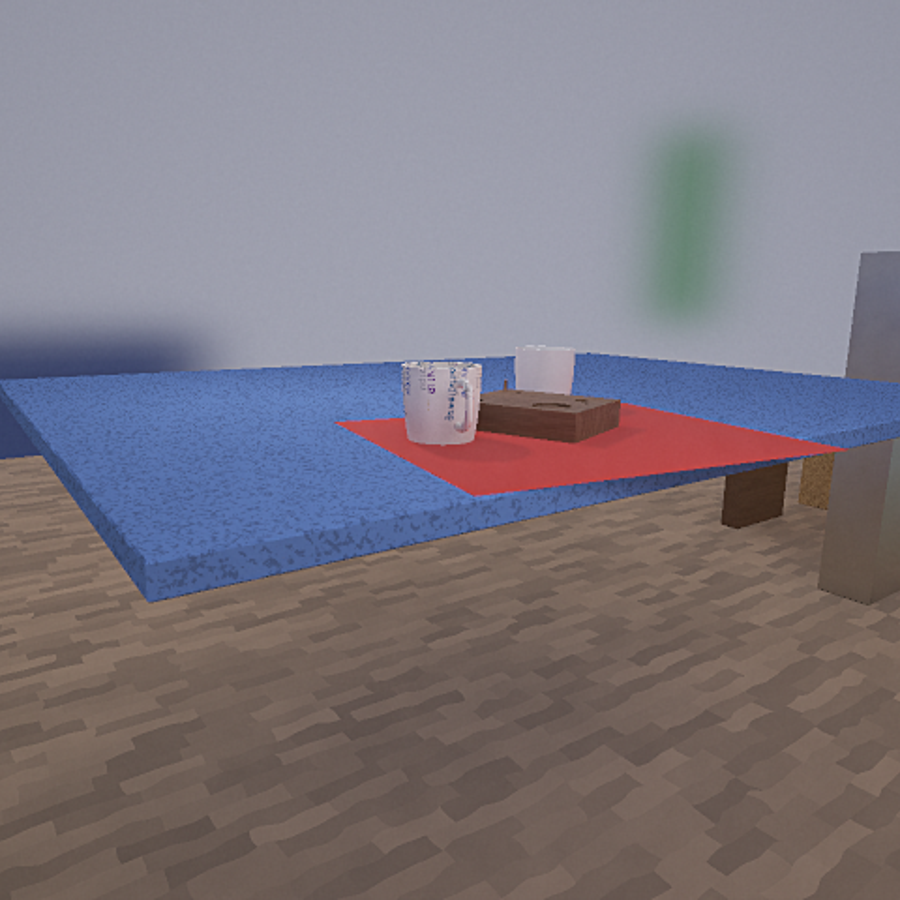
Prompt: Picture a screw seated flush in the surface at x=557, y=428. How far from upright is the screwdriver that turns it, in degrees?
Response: 90

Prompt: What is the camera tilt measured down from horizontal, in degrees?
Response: 12

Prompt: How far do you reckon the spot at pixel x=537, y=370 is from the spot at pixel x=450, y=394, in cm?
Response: 29.0

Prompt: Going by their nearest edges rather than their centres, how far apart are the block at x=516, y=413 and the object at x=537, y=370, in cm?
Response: 3.6

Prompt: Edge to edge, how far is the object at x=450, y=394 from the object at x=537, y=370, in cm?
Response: 20.5

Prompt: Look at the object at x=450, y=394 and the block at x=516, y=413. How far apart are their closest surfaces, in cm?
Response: 2.4

